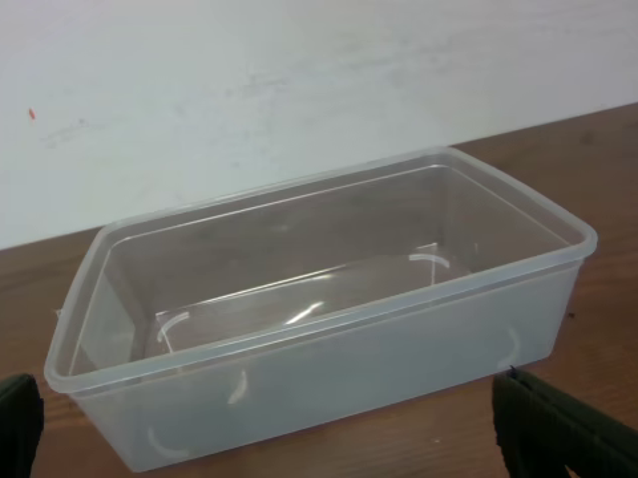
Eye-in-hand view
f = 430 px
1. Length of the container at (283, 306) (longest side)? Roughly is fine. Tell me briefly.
Probably 31 cm.
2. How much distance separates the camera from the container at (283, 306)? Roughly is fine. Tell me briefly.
Somewhere near 39 cm.
